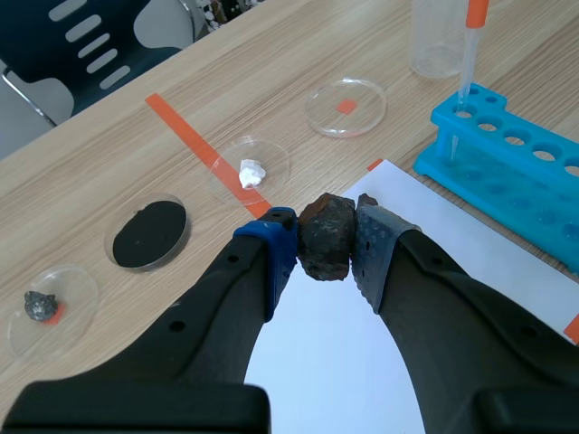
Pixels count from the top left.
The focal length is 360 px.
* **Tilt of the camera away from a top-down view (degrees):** 35 degrees
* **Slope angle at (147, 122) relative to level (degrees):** 0 degrees
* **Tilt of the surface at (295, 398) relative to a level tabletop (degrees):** 0 degrees
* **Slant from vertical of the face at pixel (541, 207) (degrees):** 83 degrees
